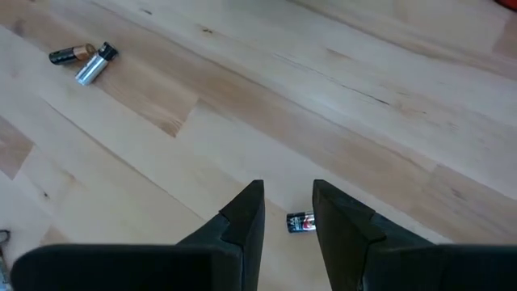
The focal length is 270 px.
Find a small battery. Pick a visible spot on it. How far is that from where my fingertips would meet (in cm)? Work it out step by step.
Where the fingertips would meet: at (287, 193), depth ≈ 10.9 cm
Small battery: at (300, 221), depth ≈ 19.1 cm
Forward = object depth - fingertip depth = 19.1 - 10.9 = 8.2 cm
Right of the fingertips ≈ 1.8 cm
Down from the fingertips ≈ 3.4 cm
Distance = √(forward² + right² + down²) = √(8.2² + 1.8² + 3.4²) = 9.1 cm
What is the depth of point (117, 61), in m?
0.270
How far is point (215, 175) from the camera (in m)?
0.224
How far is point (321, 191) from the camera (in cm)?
9.4
